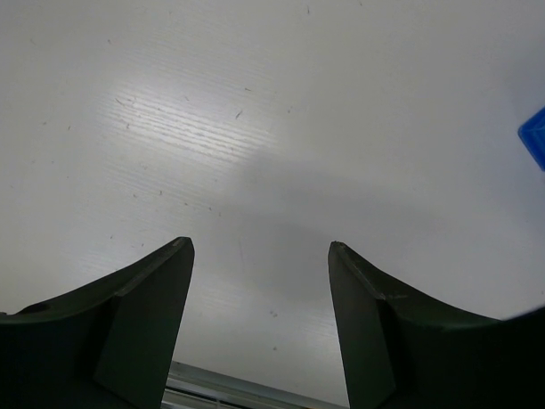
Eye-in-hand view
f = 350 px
camera-to-pixel (380, 93) distance (millimeters):
351
depth of pixel (373, 184) (millimeters):
363
pixel (74, 242) camera distance (millimeters):
353
estimated 3D distance, pixel (146, 159) to pixel (408, 248) (millimeters):
287
camera range to pixel (73, 219) (millimeters):
351
distance from camera to pixel (271, 400) (millimeters):
391
pixel (408, 248) camera range (millimeters):
373
